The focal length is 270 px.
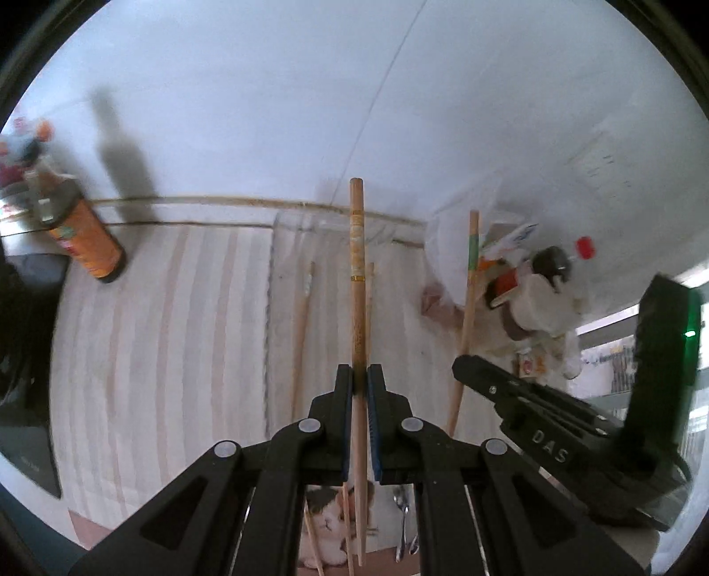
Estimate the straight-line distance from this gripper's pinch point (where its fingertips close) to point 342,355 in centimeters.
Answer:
21.9

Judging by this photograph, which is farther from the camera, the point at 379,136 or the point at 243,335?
the point at 243,335

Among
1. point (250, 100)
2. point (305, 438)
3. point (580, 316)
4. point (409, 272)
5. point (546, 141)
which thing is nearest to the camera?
point (305, 438)

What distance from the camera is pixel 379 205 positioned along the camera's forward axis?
14.28 inches

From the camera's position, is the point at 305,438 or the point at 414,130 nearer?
the point at 305,438

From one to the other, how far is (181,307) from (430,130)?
36.1cm

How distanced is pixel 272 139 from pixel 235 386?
283 millimetres

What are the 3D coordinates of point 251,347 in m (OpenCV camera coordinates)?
(-0.128, 0.056, 0.315)

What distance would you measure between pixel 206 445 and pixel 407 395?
0.884 ft

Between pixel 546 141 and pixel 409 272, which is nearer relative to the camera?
pixel 546 141

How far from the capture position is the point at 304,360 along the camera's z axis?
32.9cm

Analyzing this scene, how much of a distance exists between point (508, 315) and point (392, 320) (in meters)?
0.161

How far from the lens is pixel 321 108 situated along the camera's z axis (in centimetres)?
21.1

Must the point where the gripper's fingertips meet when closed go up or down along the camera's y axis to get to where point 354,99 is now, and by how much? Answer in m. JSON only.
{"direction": "up", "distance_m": 0.222}

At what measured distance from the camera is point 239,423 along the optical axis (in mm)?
279

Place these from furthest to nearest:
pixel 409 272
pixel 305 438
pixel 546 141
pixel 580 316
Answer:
pixel 409 272 > pixel 580 316 > pixel 546 141 > pixel 305 438

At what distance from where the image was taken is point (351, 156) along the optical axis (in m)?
0.275

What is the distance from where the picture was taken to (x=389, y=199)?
0.349m

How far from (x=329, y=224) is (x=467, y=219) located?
0.191 meters

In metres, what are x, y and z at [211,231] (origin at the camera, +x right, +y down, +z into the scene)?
(-0.208, -0.101, 0.344)

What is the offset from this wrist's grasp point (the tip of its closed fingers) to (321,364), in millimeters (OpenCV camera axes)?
(-43, 44, 203)

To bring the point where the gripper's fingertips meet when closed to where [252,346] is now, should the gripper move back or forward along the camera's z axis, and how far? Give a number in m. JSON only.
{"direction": "forward", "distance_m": 0.185}

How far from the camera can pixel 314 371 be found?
1.079 feet

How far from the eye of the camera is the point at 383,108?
212 mm

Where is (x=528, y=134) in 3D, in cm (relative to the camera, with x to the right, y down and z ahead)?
(19.4, -18.7, 21.7)

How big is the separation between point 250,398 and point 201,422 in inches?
2.79

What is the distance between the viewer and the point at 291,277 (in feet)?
1.180
